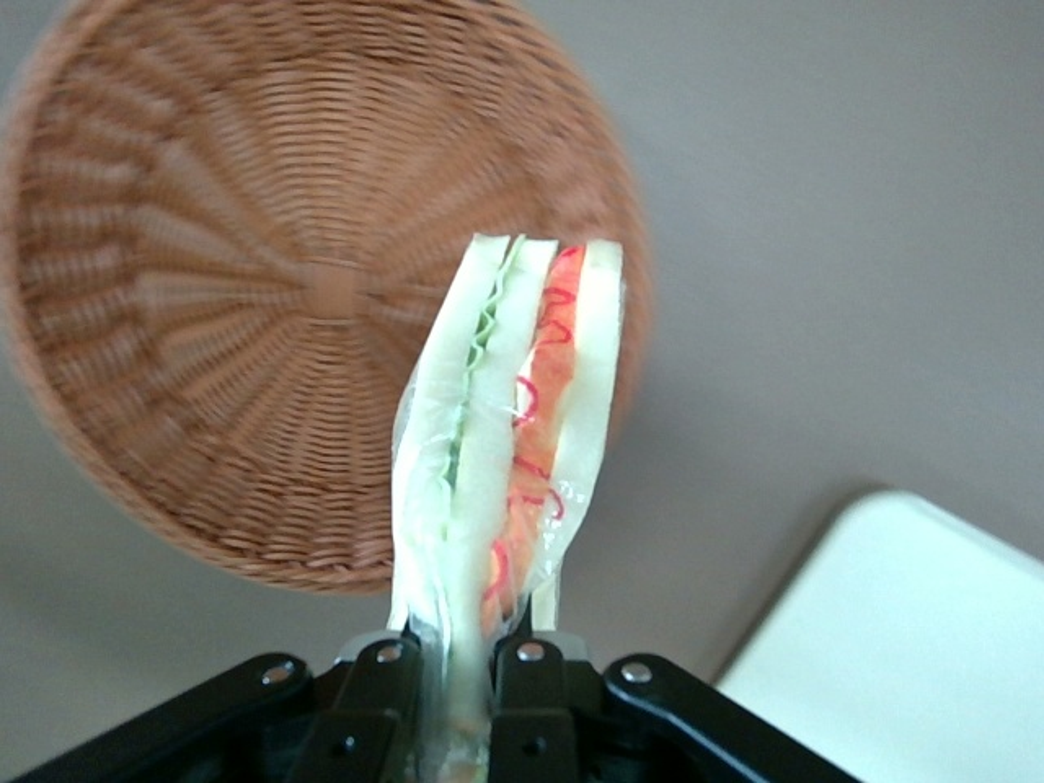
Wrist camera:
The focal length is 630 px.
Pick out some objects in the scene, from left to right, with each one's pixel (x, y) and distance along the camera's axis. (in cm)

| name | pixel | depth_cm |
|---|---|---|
| brown wicker basket | [234, 234] | 31.9 |
| white rectangular board | [907, 646] | 37.2 |

